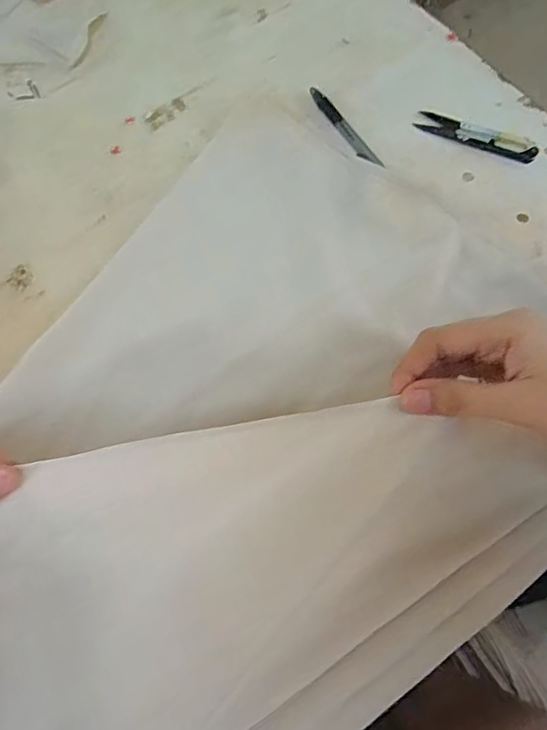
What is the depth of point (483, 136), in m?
0.42
